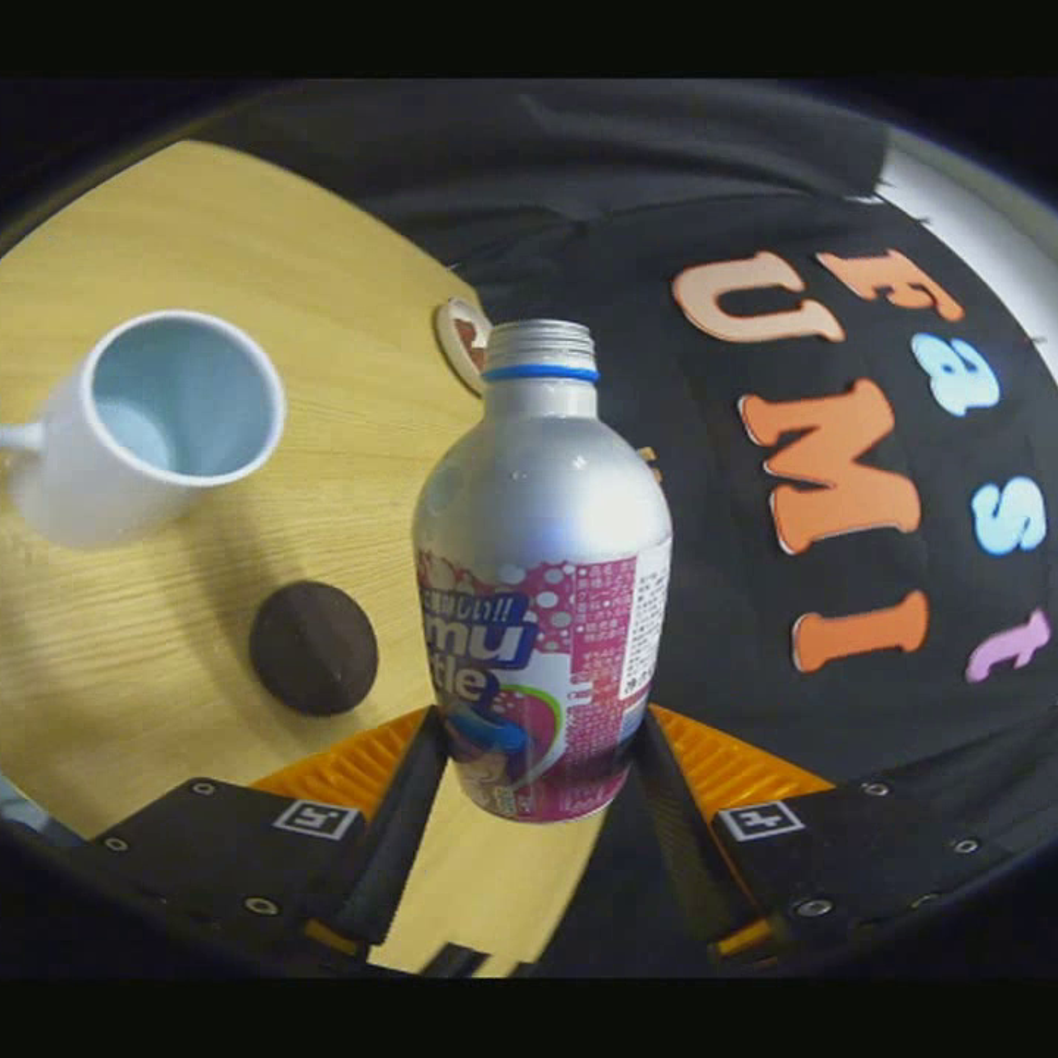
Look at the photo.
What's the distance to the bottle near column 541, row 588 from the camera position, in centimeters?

~9.9 centimeters

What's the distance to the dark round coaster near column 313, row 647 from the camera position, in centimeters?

~26.3 centimeters

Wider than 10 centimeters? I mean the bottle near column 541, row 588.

no

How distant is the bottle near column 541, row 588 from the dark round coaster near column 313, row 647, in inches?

~8.8 inches

